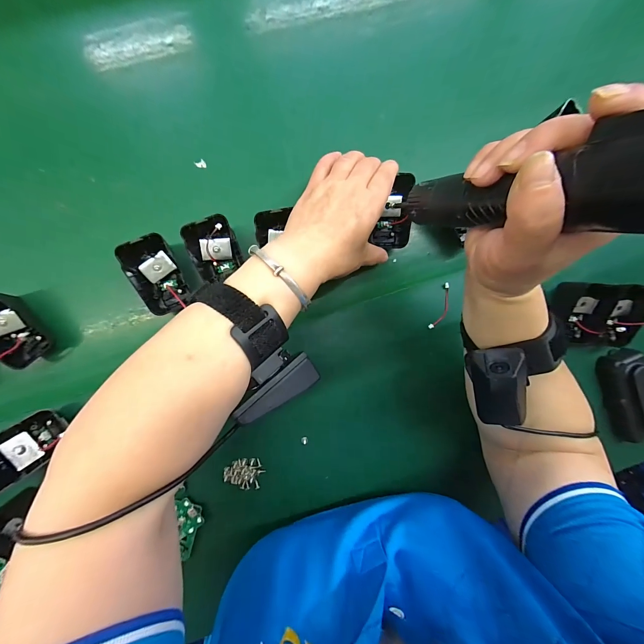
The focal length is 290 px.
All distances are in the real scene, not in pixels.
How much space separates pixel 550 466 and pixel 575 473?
0.054 ft

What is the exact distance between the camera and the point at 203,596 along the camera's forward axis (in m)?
0.306

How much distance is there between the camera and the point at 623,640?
166 mm

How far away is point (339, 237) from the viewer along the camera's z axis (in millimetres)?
228

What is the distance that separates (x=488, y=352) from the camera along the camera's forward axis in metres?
0.203

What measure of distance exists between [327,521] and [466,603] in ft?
0.406

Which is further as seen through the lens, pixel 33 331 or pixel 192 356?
pixel 33 331

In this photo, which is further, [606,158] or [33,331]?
[33,331]

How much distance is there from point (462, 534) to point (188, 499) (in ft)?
0.865

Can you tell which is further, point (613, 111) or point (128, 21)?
point (128, 21)

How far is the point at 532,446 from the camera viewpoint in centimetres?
26.7

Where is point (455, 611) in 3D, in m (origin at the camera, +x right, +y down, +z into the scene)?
(0.090, 0.196, 0.197)

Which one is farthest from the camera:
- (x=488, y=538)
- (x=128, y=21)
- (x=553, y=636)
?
(x=128, y=21)

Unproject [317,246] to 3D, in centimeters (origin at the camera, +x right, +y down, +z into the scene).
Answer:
(-0.3, -5.7, 22.2)

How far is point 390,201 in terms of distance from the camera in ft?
0.948

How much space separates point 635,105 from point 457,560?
285 millimetres

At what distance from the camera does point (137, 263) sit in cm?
27.1

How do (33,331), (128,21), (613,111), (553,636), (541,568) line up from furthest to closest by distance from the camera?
(128,21)
(33,331)
(541,568)
(553,636)
(613,111)

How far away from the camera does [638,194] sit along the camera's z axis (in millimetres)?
117

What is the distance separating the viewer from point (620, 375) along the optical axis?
0.327 meters

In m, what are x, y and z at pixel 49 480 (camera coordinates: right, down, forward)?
(-0.143, 0.083, 0.153)

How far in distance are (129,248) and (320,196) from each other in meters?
0.176

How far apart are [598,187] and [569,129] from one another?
0.099 feet
